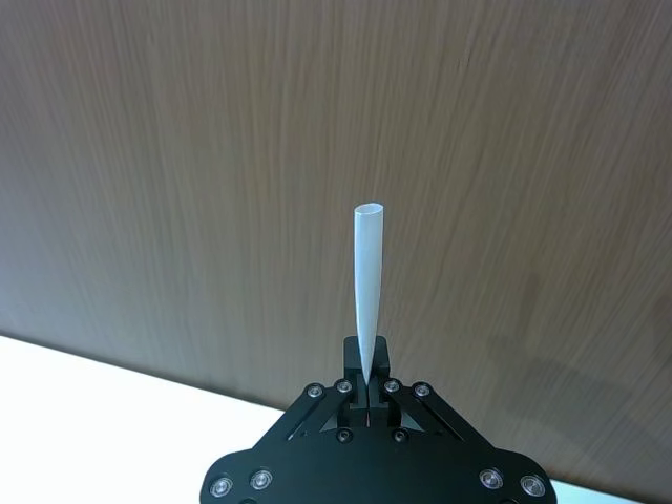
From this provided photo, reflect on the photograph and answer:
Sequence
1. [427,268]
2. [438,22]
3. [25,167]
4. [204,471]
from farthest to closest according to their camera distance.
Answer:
[204,471] > [25,167] > [427,268] > [438,22]

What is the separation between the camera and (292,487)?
101mm

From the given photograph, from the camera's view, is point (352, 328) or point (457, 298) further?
point (352, 328)

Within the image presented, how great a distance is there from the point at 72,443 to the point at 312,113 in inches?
14.29

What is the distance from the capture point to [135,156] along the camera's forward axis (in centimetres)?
28.0

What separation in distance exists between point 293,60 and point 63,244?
0.870 ft

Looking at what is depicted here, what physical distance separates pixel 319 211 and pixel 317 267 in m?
0.047

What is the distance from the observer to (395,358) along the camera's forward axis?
33.9 centimetres

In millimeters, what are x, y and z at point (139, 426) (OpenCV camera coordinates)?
(-188, 165, 386)

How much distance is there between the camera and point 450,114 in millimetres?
219

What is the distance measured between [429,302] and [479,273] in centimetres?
4.3

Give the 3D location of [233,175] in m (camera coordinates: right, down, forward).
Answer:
(-0.069, -0.050, 0.272)

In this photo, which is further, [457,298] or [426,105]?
[457,298]

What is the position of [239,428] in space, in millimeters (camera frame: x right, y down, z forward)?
(-94, 170, 394)

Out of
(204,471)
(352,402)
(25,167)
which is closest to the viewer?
(352,402)

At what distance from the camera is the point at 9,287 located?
404 mm

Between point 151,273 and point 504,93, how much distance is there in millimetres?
294

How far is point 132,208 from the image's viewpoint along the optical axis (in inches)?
12.12

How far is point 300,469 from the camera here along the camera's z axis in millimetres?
105

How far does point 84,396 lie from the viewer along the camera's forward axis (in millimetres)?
405

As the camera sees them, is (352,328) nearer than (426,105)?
No

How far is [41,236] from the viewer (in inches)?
13.80

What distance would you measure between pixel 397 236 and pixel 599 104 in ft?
0.425
